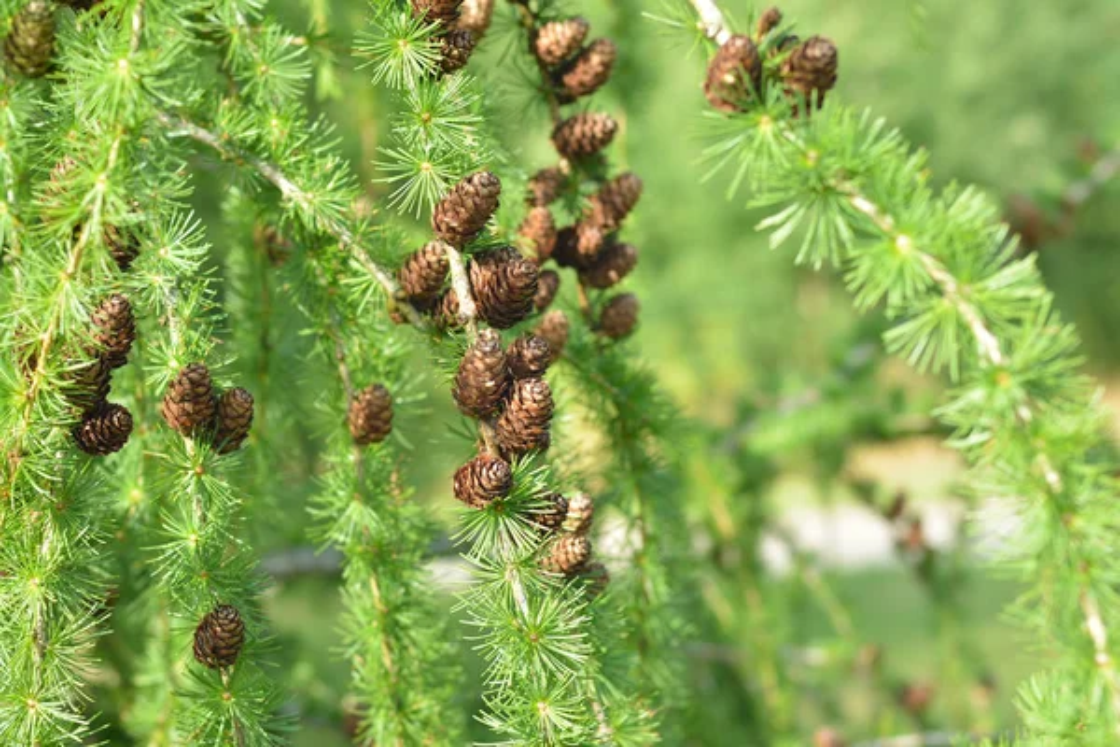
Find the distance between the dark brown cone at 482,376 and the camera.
roughly 48.8 cm

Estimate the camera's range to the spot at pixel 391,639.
roughly 57.6 cm

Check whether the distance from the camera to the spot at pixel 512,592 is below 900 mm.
yep

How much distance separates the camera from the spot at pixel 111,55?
roughly 47.4 cm

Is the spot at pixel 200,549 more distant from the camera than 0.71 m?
nope

